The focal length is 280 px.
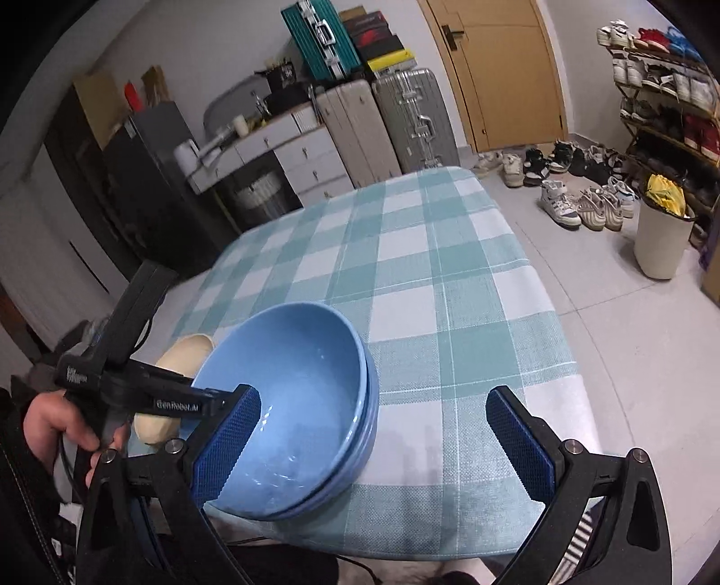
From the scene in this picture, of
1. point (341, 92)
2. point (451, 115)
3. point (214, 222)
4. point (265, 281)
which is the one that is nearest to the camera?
point (265, 281)

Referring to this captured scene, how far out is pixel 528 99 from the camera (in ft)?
4.46

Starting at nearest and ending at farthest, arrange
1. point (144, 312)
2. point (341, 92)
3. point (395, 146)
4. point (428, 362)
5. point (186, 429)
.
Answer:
point (144, 312) < point (186, 429) < point (428, 362) < point (341, 92) < point (395, 146)

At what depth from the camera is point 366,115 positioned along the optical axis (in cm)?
120.2

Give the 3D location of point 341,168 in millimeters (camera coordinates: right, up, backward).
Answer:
(-180, 831, -1445)

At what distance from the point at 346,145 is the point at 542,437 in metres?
1.60

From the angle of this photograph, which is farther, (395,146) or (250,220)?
(250,220)

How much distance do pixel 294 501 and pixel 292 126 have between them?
5.420ft

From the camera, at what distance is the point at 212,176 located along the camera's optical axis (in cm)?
139.7

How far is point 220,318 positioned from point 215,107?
6.410 ft

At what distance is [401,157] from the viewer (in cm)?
138.5

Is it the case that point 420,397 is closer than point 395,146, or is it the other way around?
point 420,397

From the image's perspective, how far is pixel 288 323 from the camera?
236 millimetres

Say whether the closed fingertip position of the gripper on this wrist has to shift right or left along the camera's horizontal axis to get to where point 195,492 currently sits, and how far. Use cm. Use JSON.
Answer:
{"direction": "left", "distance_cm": 5.1}

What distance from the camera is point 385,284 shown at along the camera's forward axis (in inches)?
14.21

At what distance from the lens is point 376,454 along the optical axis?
0.21m

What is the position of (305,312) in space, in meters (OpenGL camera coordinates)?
(-0.055, 0.000, -0.222)

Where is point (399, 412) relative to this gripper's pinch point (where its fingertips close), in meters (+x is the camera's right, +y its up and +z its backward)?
(0.023, -0.053, -0.105)

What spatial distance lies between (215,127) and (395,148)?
1.39 meters

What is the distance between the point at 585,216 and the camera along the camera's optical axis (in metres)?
0.85

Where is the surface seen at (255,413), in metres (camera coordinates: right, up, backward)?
(-0.050, -0.044, -0.105)

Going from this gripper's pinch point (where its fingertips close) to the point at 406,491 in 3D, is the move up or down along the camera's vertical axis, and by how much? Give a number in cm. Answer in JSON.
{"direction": "down", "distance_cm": 10.4}

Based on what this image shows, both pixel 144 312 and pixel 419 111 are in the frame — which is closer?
pixel 144 312

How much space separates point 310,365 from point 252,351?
2.24 inches

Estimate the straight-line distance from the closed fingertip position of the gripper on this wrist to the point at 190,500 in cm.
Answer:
9.7

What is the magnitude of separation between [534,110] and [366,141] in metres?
1.42

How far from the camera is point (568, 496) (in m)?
0.04
